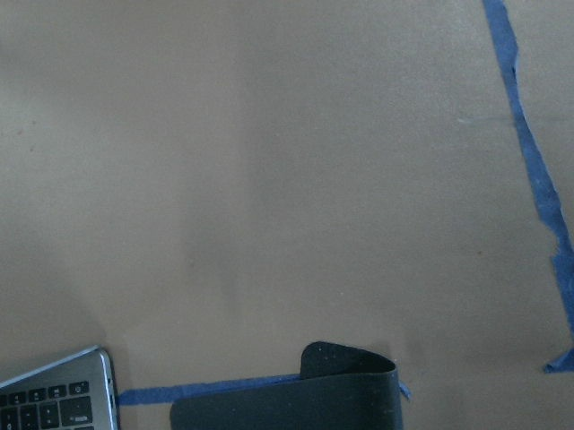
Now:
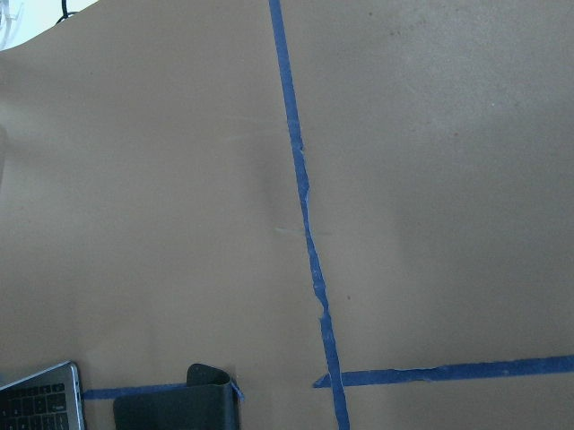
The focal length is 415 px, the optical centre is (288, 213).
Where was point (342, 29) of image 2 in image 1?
out of view
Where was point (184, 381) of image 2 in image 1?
[296, 370]
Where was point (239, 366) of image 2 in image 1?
[398, 344]
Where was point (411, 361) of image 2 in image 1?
out of view
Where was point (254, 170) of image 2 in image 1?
[411, 34]
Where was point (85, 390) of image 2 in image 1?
[122, 390]
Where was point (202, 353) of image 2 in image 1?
[325, 326]
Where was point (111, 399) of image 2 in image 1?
[166, 404]
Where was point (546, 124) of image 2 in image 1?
out of view
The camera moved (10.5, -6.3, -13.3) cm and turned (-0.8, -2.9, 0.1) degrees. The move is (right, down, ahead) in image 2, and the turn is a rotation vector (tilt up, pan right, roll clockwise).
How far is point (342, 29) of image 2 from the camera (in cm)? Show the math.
Same point in image 1: out of view, so can't triangulate
Estimated depth ~ 32.8 cm
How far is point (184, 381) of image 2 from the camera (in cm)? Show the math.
Same point in image 1: (296, 370)
Lens distortion: small
Without the rotation = (296, 370) rotated by (0.8, 2.9, -0.1) degrees = (317, 364)
Parallax in x = 317 - 184 = 133 px
Pixels from centre = 317 - 288 = 29 px
Depth = (focal length * move right - pixels from centre * move ahead) / parallax = (415 * 10.5 - 29 * (-13.3)) / 133 = (4357.5 - (-385.7)) / 133 = 4743.2 / 133 = 35.7 cm
